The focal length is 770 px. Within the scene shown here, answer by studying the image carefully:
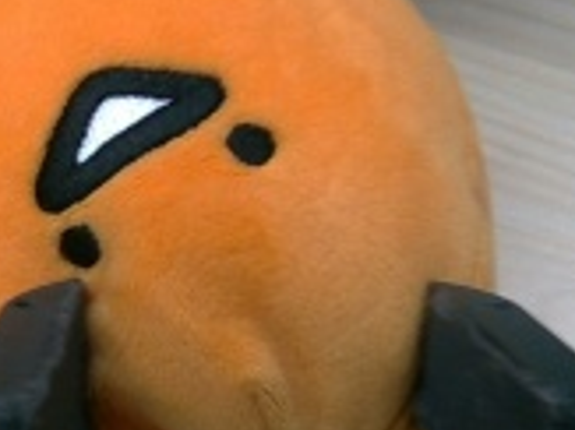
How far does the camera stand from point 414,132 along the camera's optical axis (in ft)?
0.33

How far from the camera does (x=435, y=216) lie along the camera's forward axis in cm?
10.1

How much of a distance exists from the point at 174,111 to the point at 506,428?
50 millimetres

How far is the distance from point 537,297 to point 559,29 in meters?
0.10

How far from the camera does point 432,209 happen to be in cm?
10.1

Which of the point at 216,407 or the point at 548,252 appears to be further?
the point at 548,252

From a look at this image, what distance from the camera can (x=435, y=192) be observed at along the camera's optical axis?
0.332ft

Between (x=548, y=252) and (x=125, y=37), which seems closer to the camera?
(x=125, y=37)

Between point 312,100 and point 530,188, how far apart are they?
0.463ft

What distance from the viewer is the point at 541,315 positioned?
0.640ft

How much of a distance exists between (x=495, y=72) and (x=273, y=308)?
0.587ft

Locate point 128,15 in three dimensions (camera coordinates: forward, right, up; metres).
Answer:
(0.092, -0.019, 0.024)

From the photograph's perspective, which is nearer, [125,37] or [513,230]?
[125,37]

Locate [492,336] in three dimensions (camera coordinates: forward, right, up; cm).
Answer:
(8.5, 2.2, -1.3)

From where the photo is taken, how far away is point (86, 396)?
0.09m

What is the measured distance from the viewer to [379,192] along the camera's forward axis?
9.4 cm

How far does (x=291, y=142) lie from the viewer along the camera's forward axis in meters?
0.09

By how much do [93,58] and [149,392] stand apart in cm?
4.0

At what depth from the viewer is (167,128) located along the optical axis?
9.0cm

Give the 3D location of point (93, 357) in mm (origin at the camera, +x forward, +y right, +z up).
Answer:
(89, -23, -17)
